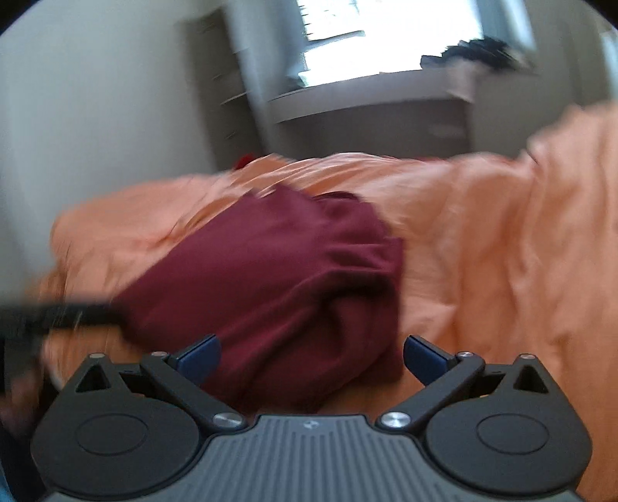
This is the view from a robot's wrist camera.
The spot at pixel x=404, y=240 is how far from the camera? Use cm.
31.0 cm
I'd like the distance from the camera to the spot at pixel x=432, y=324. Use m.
0.204 m
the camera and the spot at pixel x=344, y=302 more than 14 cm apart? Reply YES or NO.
YES
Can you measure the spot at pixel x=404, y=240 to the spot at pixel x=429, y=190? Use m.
0.098 m
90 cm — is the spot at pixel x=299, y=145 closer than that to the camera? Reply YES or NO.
NO
